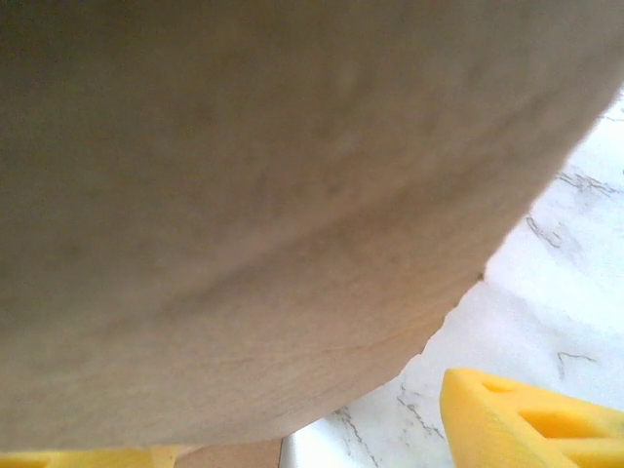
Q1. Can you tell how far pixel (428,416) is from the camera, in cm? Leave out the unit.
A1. 15.7

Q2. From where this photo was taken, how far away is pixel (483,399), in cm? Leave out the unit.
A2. 7.2

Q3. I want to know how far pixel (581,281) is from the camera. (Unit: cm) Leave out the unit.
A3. 17.3

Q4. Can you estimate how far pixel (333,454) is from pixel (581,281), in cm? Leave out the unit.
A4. 13.4

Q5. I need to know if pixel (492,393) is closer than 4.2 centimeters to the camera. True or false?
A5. false

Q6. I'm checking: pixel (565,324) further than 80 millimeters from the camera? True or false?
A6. true

